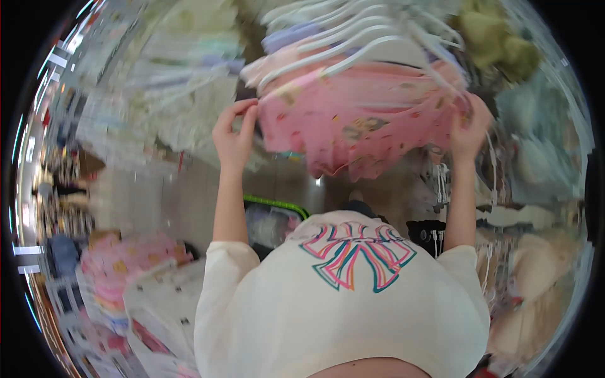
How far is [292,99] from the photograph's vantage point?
27.9 centimetres

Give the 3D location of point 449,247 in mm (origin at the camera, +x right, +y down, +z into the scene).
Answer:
(319, 112, 329)

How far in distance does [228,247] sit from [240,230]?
4.5 cm

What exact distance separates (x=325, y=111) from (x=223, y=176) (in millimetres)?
209

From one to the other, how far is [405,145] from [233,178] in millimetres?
399

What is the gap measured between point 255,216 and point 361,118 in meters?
1.03

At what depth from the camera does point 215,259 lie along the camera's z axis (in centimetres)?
30.1

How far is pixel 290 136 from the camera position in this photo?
43.3 cm

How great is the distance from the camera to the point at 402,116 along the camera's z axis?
31.8 centimetres

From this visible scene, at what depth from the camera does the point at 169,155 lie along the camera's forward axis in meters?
0.77

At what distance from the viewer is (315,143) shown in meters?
0.47

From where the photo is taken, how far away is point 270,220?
1152 mm

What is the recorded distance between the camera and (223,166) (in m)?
0.30

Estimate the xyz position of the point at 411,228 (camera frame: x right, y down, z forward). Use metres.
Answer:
(0.571, 0.174, 0.919)

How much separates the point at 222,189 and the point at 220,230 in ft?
0.25

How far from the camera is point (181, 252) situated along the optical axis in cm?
87.3

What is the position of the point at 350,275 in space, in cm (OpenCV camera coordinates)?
(5.4, 9.4, 21.0)
